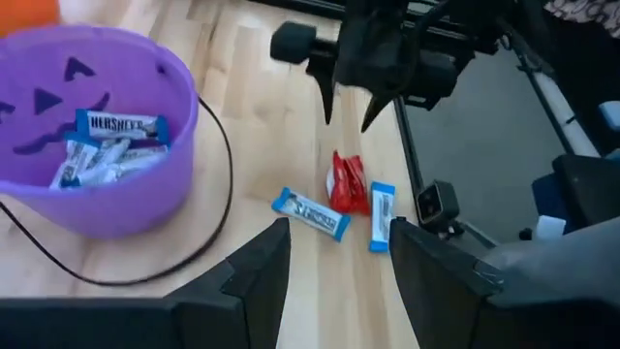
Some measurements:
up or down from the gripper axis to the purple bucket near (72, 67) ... up
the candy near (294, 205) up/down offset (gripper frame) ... 10.5 cm down
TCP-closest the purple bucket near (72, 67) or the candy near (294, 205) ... candy
